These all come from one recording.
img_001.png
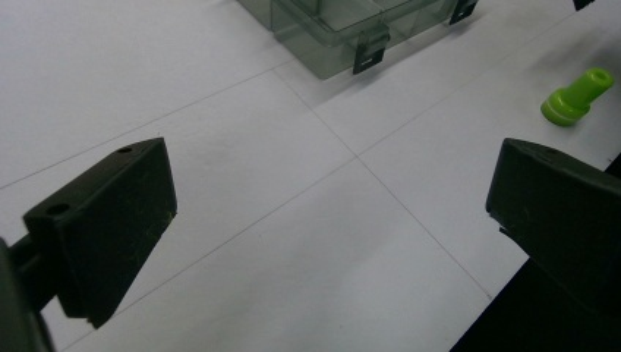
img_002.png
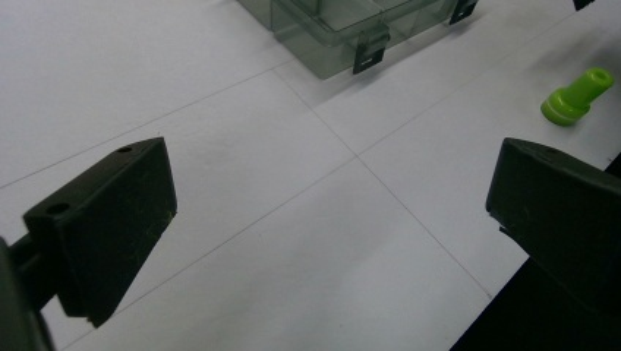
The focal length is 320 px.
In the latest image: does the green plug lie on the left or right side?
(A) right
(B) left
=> A
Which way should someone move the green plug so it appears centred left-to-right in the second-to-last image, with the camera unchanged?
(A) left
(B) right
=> A
